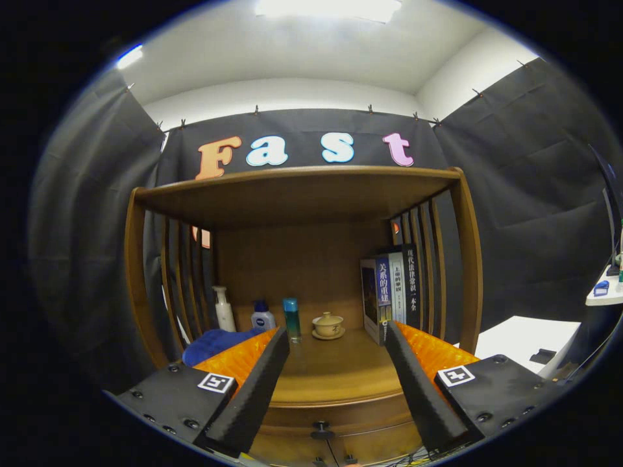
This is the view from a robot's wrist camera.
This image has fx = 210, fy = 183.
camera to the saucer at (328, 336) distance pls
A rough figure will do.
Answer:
50 cm
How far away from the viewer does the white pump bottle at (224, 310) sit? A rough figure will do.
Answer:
51 cm
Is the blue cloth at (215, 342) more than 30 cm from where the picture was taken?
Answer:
Yes
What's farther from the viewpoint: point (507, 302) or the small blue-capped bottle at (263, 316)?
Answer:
Point (507, 302)
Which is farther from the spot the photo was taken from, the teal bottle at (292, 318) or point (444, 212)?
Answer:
Point (444, 212)
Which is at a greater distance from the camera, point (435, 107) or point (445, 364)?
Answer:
Point (435, 107)
